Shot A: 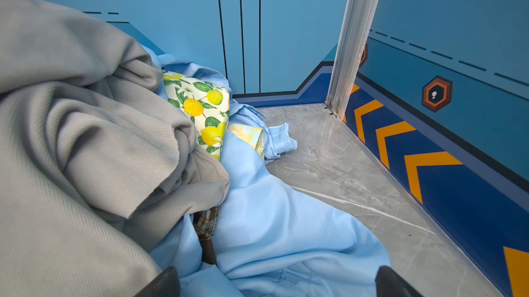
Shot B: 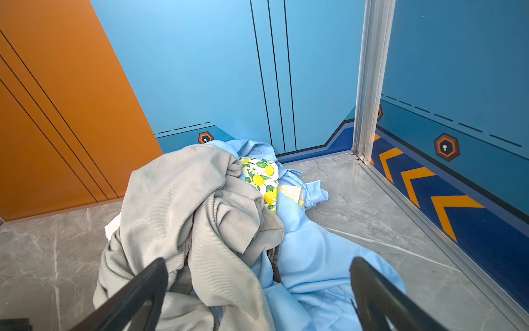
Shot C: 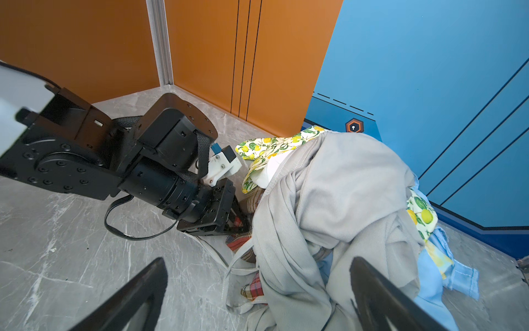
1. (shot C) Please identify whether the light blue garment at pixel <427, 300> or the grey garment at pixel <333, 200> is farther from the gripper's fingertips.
The light blue garment
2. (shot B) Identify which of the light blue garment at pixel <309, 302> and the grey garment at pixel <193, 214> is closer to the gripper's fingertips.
The grey garment
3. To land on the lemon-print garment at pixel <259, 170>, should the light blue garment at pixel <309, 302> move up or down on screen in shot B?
Up
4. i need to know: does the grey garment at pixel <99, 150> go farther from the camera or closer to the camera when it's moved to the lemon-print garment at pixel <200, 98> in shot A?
Farther
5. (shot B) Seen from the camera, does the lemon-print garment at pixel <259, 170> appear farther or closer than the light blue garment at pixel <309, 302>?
Farther
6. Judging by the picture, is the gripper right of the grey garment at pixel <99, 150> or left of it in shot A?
Right
